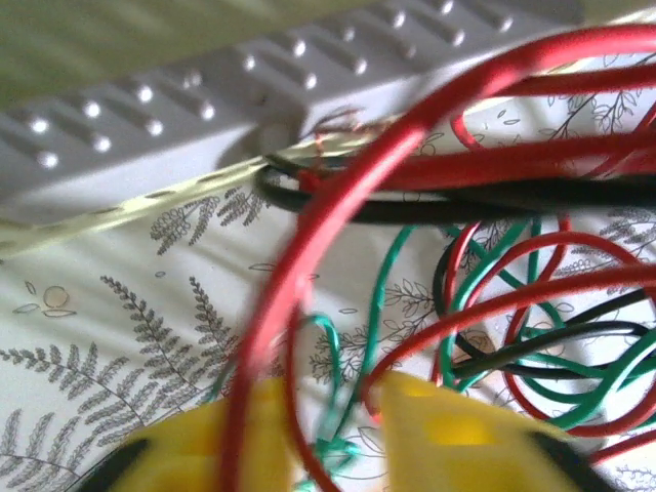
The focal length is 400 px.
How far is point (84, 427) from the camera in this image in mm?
124

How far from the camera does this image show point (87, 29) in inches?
5.04

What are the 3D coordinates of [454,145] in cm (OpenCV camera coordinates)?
(4.2, -3.5, 13.6)

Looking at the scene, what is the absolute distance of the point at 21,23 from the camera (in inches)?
5.00

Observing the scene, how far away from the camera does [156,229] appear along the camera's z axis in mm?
129

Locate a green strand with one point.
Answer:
(374, 308)

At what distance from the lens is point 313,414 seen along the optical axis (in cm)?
12.8

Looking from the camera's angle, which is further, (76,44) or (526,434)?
(76,44)

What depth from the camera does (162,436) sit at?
65 millimetres

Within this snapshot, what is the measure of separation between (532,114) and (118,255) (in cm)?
14.8

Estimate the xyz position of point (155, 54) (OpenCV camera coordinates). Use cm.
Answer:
(-5.7, -6.2, 12.9)

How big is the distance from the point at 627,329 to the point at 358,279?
9.1 cm

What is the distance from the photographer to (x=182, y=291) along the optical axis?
0.422 feet

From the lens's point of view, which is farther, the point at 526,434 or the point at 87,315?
the point at 87,315

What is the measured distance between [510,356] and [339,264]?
60 mm

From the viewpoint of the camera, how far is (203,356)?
0.419 ft
